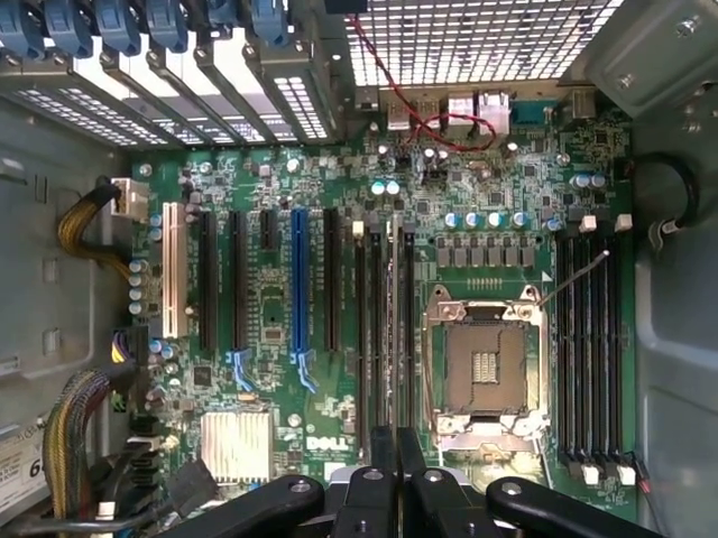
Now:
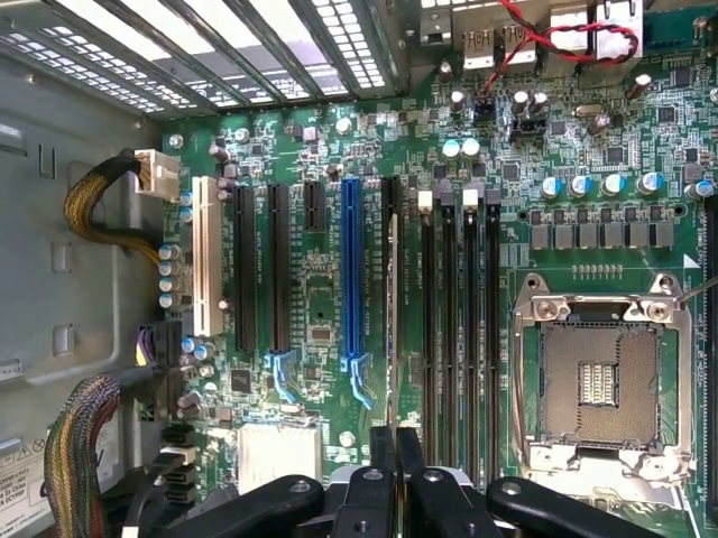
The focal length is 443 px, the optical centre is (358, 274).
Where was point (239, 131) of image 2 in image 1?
[203, 165]
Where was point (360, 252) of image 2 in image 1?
[306, 267]
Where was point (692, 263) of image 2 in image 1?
[547, 278]
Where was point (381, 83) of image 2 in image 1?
[324, 135]
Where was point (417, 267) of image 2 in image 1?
[352, 280]
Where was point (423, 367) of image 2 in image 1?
[356, 359]
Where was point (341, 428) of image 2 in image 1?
[289, 412]
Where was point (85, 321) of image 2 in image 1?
[68, 325]
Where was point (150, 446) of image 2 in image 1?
[117, 437]
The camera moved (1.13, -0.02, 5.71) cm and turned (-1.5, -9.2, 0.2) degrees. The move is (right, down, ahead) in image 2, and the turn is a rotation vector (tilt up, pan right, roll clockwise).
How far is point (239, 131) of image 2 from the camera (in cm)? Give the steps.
In image 1: (203, 165)
Lens distortion: small
Without the rotation = (203, 165) rotated by (1.5, 9.2, -0.2) degrees = (278, 158)
Parallax in x = 278 − 239 = 39 px
Pixels from centre = 278 − 358 = -80 px
Depth = (focal length × move right − pixels from centre × move ahead) / parallax = (443 × 1.13 − (-80) × 5.71) / 39 = (500.59 − (-456.8)) / 39 = 957.39 / 39 = 24.5 cm
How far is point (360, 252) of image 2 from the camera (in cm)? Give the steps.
In image 1: (306, 267)
Lens distortion: small
Without the rotation = (306, 267) rotated by (1.5, 9.2, -0.2) degrees = (377, 255)
Parallax in x = 377 − 360 = 17 px
Pixels from centre = 377 − 358 = 19 px
Depth = (focal length × move right − pixels from centre × move ahead) / parallax = (443 × 1.13 − 19 × 5.71) / 17 = (500.59 − 108.49) / 17 = 392.1 / 17 = 23.1 cm
